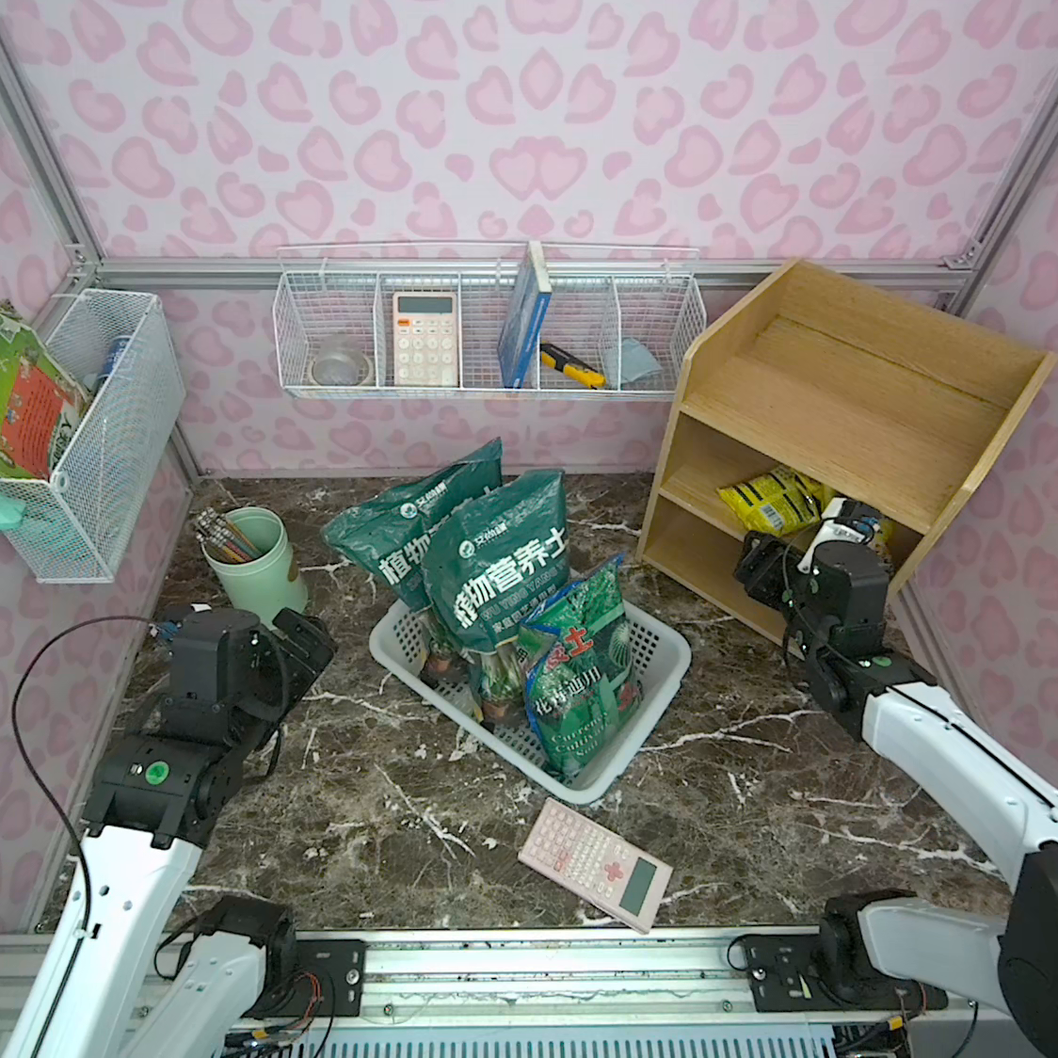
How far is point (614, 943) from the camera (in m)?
0.78
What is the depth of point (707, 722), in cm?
93.8
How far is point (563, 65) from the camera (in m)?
0.81
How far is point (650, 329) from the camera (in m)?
1.02
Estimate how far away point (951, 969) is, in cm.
53.7
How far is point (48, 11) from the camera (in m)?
0.76
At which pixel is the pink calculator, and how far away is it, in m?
(602, 867), 0.809 m
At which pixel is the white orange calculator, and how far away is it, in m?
(424, 323), 0.955 m
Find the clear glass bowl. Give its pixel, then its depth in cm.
(327, 369), 98.4 cm
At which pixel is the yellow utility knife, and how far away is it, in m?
(573, 367), 0.988 m
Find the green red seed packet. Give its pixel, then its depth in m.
(17, 407), 0.748 m
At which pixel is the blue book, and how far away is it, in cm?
(525, 316), 88.1 cm
